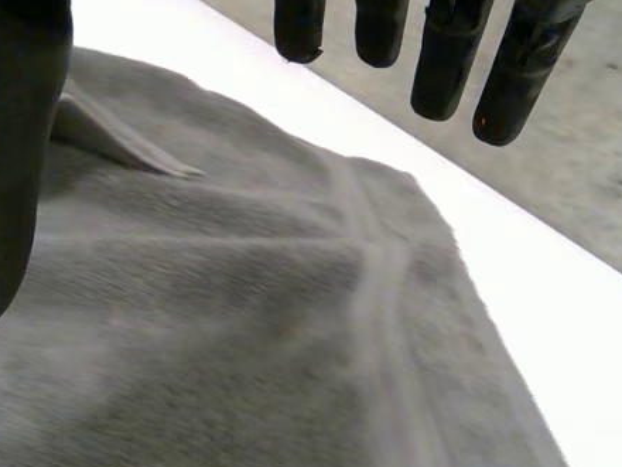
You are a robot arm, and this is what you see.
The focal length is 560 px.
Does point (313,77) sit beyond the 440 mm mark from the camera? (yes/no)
Yes.
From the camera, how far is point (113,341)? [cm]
20.4 cm.
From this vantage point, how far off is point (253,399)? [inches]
8.3 in.
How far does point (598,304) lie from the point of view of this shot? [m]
0.499 m.
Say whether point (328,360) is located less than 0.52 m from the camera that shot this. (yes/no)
Yes.
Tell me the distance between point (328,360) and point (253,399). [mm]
47 mm.
